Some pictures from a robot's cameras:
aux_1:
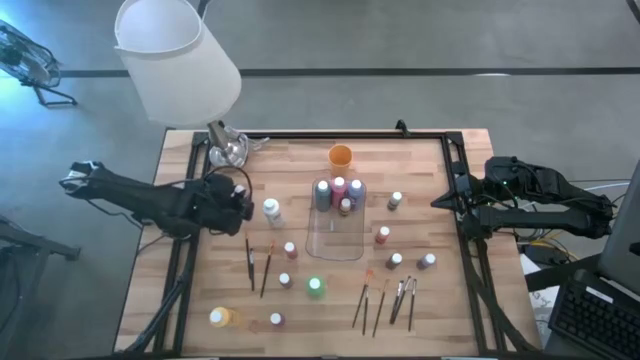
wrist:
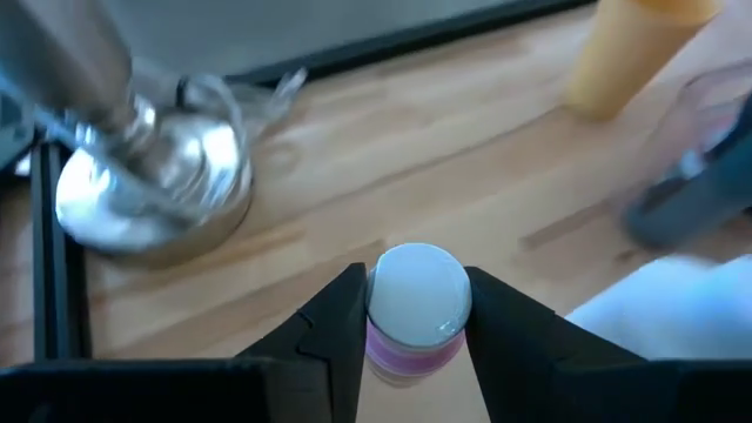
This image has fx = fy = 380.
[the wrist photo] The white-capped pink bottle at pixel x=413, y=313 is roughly 2.4 cm across.
